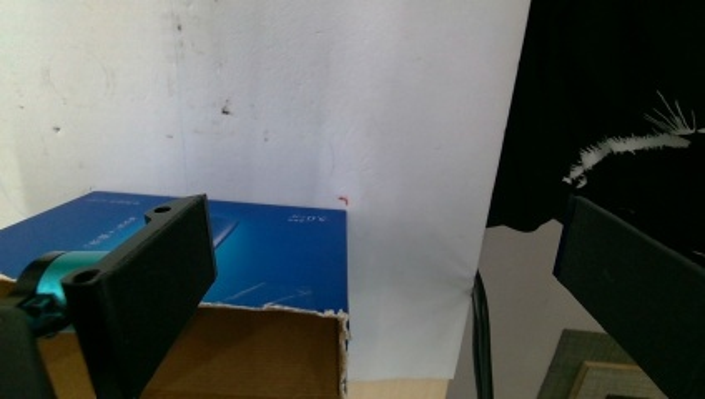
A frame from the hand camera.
pixel (411, 321) depth:
0.405 m
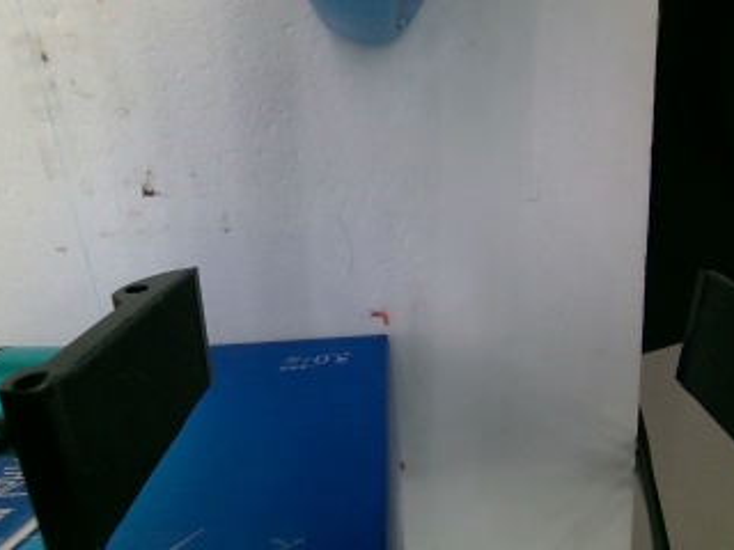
the carton at (258, 457) depth:
0.174 m
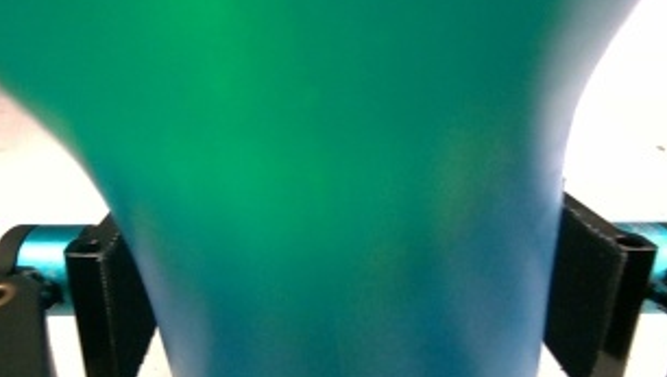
pixel (591, 179) depth:
0.198 m
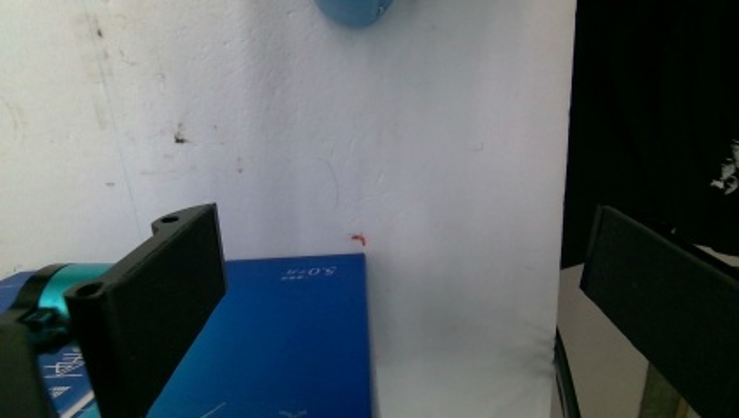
the box at (288, 347) depth:
0.164 m
